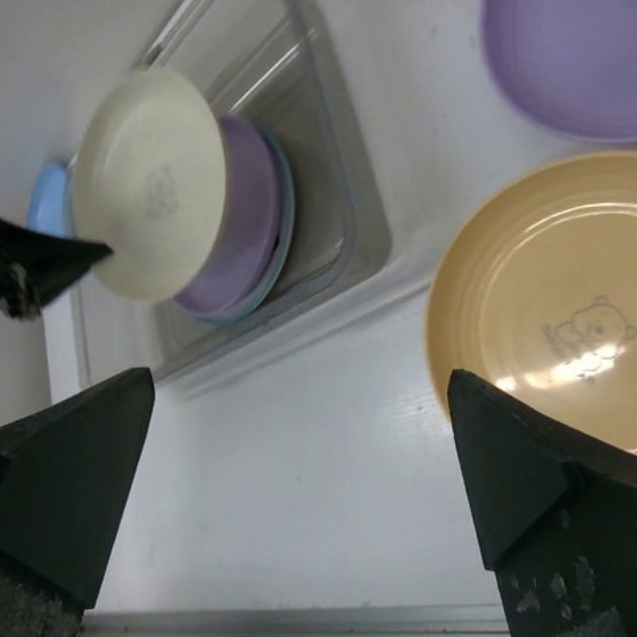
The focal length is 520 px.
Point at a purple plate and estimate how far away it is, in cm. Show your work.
Position in the image: (234, 268)
Endpoints: (213, 315), (260, 134)
Span in the image = √((260 − 213)² + (315 − 134)²) = 187 px
Real span ≈ 17.3 cm
Distance from the camera = focal length × real span ÷ span in the image = 520 × 17.3 ÷ 187 = 48.1 cm
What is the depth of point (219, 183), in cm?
40.0
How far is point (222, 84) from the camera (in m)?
0.576
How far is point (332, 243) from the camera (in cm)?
45.4
